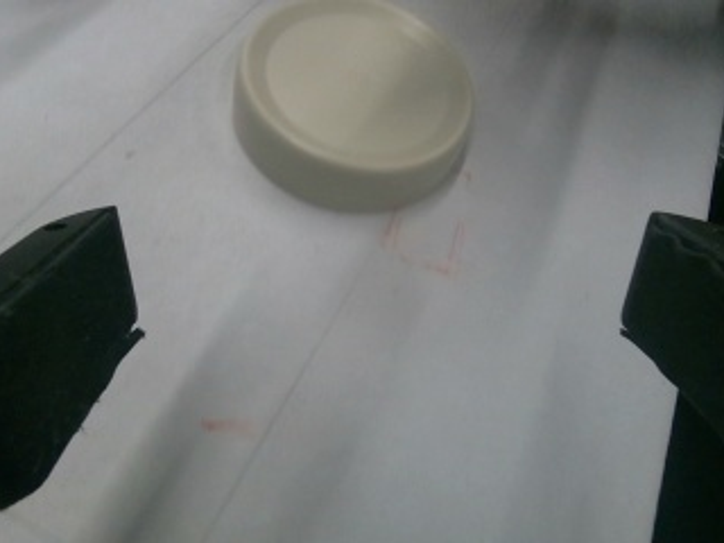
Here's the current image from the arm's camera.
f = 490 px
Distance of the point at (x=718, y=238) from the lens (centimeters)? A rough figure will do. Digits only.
8
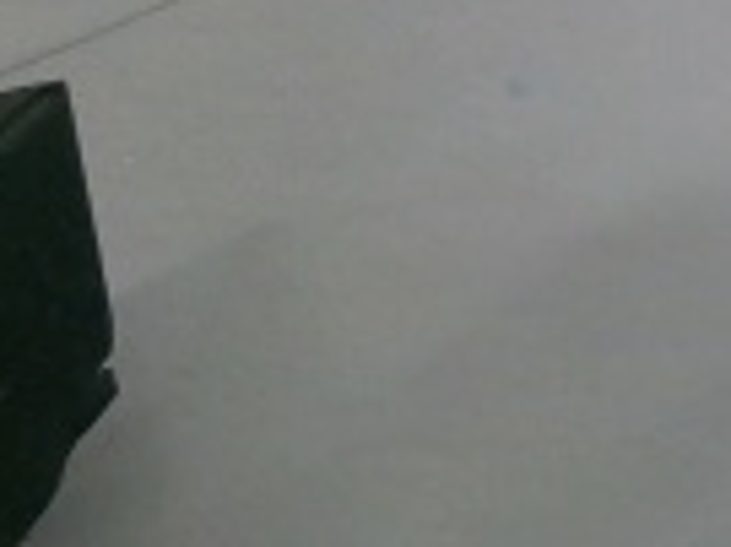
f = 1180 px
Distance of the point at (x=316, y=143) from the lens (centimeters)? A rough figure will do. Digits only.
13
